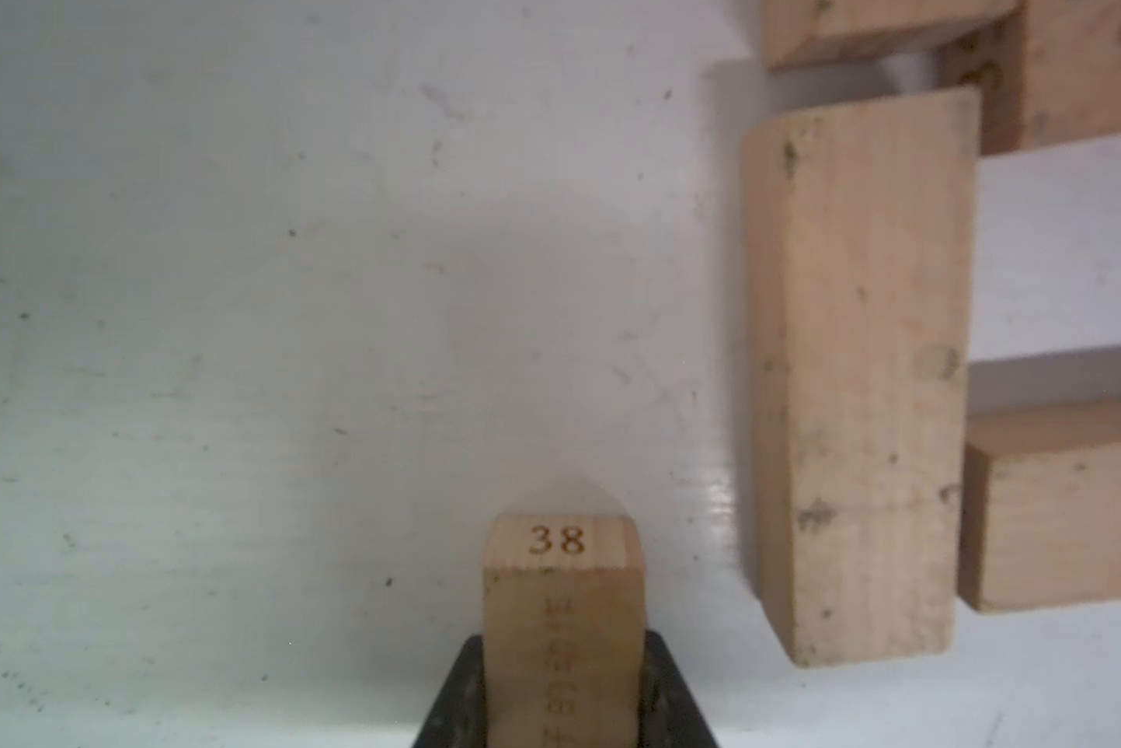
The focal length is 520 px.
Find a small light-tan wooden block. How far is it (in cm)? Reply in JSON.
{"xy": [566, 567], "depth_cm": 7.7}
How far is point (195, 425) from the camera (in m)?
0.08
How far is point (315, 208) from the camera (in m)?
0.08
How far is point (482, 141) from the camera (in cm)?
7.4
